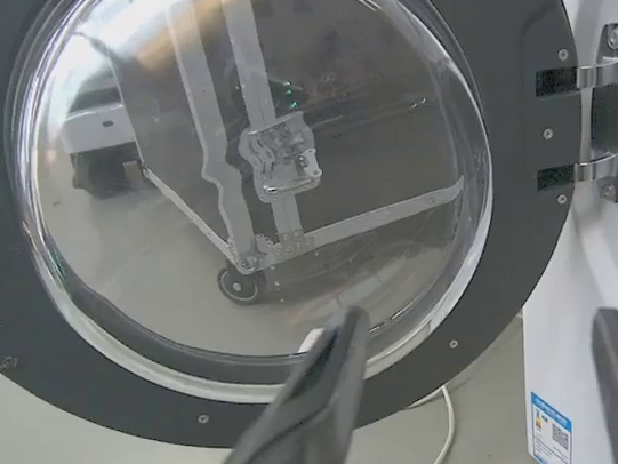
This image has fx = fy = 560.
Input: Depth of the door near x=527, y=10 from the viewer in millimeters?
Output: 370 millimeters
Input: Estimate depth: point x=175, y=224. (in millimeters)
Output: 386 millimeters
Input: Out of point x=518, y=52 and point x=576, y=322, which one is the farther away?
Output: point x=576, y=322
Input: How far is point x=17, y=10 from where the picture was taken in millimeters?
Output: 362 millimeters
Input: Estimate the camera's range to point x=95, y=204. (in millimeters)
Output: 389 millimeters
Input: Which is the more distant of point x=208, y=424 and point x=239, y=126?
Output: point x=208, y=424
